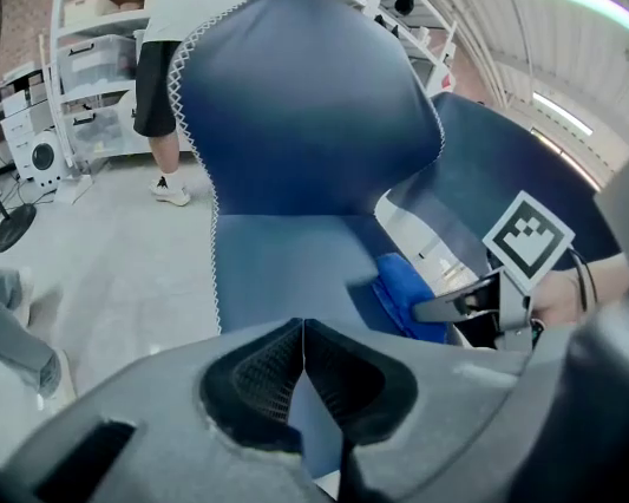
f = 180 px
**Which is closest to the camera between the point at column 194, row 187 and the point at column 250, row 129? Return JSON.**
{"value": "point at column 250, row 129"}

**distance from camera to the cloth, in cm? No need to be exact. Return JSON.**
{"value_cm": 22}

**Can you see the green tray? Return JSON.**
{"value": false}

